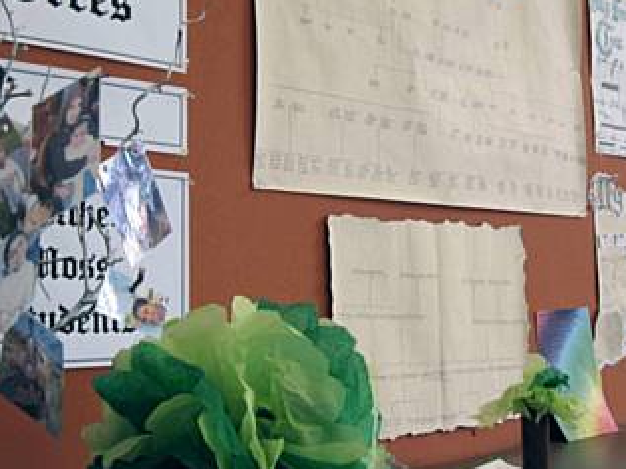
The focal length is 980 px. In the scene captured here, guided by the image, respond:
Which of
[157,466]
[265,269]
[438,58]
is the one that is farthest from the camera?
[438,58]

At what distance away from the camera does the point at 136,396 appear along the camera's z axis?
2.37ft

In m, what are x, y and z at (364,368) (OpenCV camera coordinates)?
(0.04, 0.11, 0.77)

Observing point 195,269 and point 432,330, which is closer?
point 195,269

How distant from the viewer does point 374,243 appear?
4.60ft

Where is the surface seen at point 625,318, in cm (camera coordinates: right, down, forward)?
(60, 16, 187)

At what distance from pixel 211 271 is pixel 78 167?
54cm

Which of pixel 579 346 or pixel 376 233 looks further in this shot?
pixel 579 346

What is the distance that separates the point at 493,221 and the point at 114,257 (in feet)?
2.86

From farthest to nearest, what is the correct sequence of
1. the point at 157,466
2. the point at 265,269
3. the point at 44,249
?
the point at 265,269 → the point at 44,249 → the point at 157,466

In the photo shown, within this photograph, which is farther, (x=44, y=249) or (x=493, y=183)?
(x=493, y=183)

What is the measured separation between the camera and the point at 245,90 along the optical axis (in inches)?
49.9

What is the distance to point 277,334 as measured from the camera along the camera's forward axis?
717 mm

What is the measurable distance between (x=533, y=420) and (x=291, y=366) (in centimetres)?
49

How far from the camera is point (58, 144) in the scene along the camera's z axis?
0.69 metres

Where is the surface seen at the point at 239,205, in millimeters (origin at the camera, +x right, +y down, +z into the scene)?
(-92, -37, 1253)

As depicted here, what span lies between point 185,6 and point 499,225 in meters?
0.68

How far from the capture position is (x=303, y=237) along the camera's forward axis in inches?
52.3

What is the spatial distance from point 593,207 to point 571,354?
0.30 metres

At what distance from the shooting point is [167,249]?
46.3 inches

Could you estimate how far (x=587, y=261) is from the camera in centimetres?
180

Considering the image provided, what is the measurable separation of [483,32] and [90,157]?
1050 millimetres

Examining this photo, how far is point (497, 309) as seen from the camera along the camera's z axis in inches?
62.8
